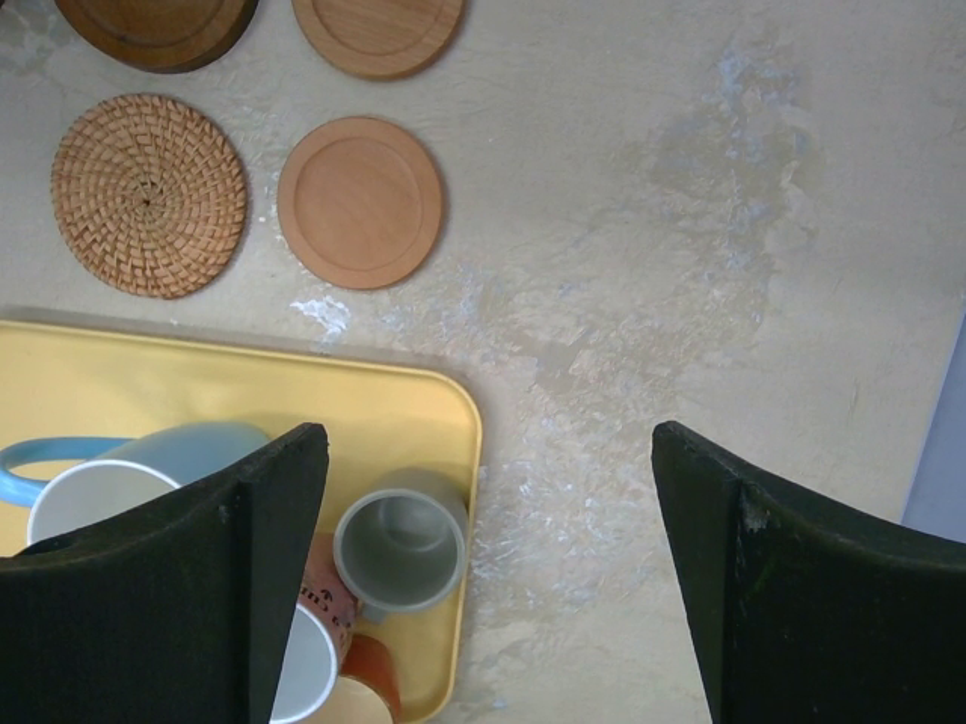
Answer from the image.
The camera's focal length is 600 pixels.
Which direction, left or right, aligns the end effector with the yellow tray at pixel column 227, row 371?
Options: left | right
left
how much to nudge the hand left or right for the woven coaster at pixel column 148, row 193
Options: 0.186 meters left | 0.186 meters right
0.186 meters left
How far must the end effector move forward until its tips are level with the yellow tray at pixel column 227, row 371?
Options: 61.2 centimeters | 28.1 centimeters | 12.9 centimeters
12.9 centimeters
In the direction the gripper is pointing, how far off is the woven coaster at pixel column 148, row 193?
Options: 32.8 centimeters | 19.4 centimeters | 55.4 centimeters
19.4 centimeters
